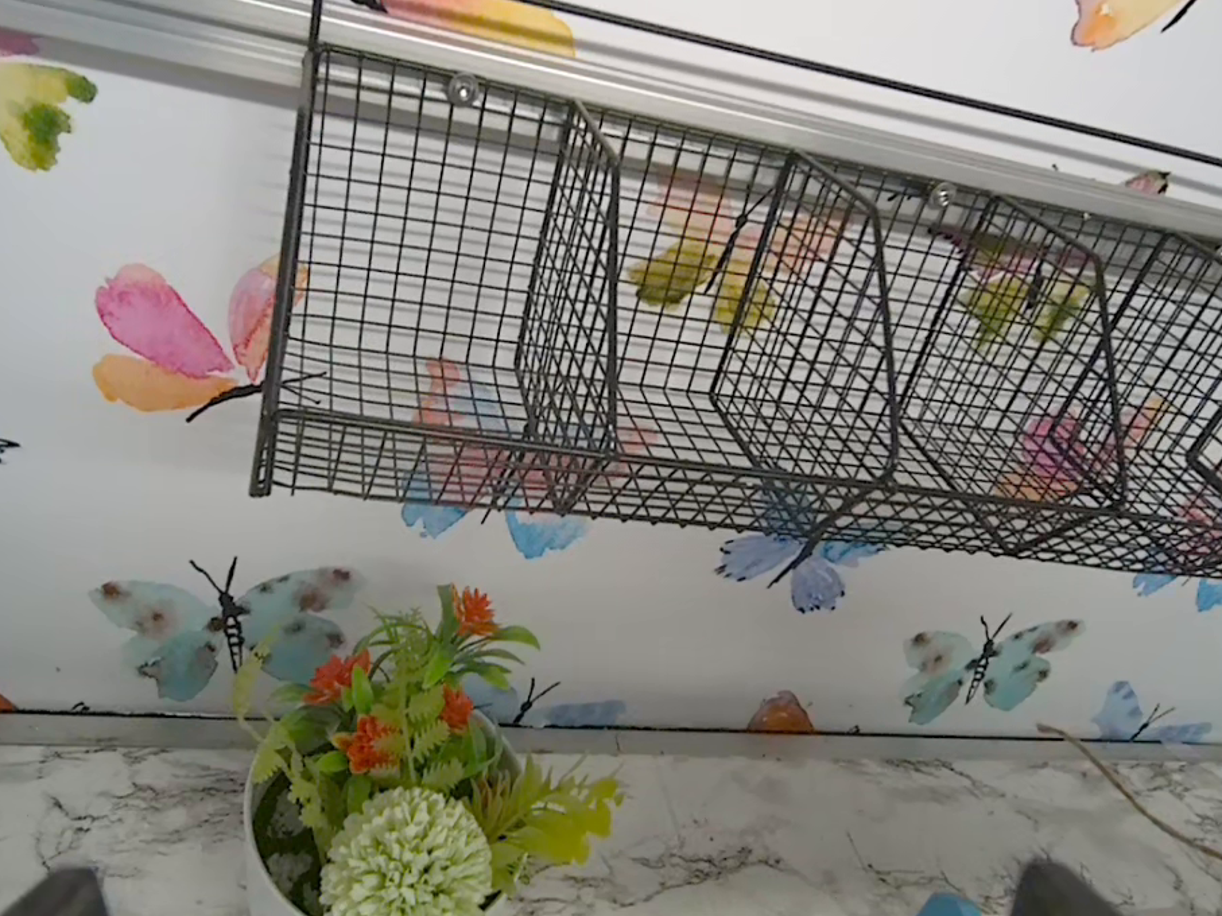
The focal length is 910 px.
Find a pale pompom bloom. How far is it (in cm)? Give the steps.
Position in the image: (408, 873)
Endpoints: (322, 891), (491, 891)
Apparent size = 491 - 322 = 169 px
Actual size ≈ 6.2 cm
Distance = focal length × actual size / apparent size = 910 × 6.2 / 169 = 33.4 cm
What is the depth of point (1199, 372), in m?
0.551
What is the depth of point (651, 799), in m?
0.590
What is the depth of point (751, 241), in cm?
47.2
